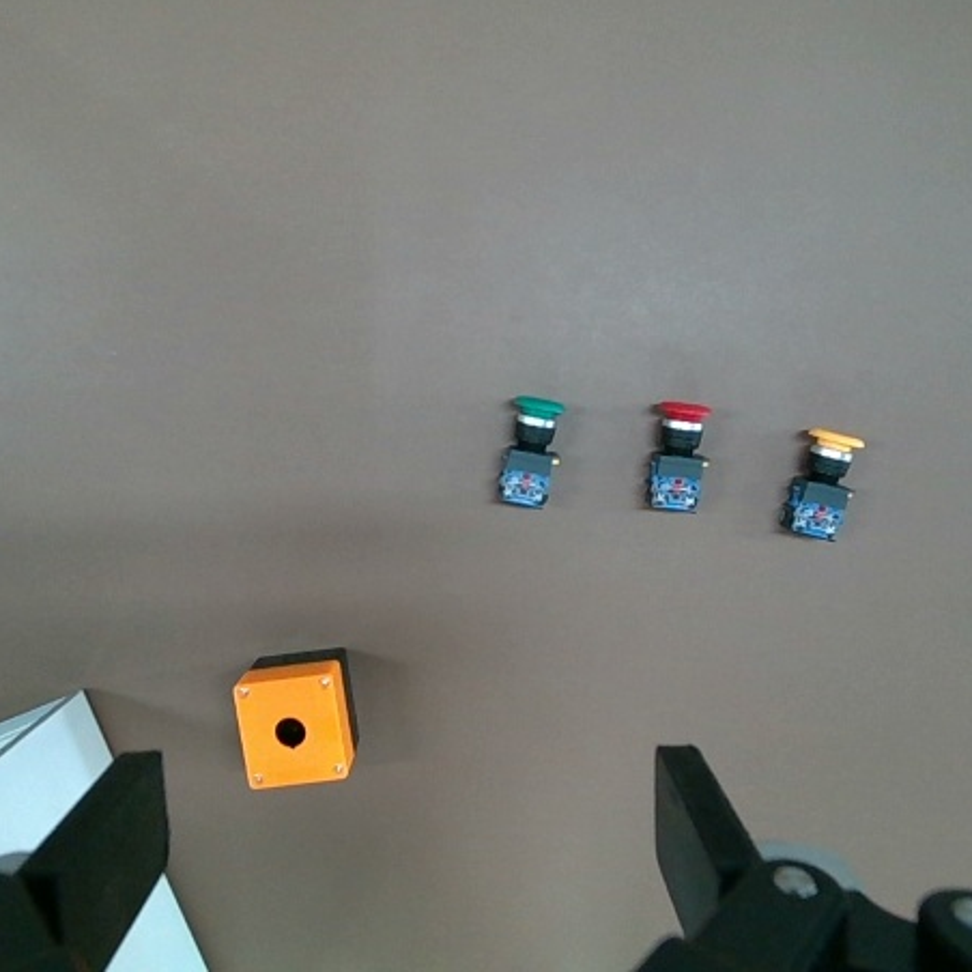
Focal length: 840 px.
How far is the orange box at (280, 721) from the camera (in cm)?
58.9
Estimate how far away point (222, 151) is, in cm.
61.7
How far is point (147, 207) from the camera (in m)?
0.622
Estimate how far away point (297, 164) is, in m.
0.617
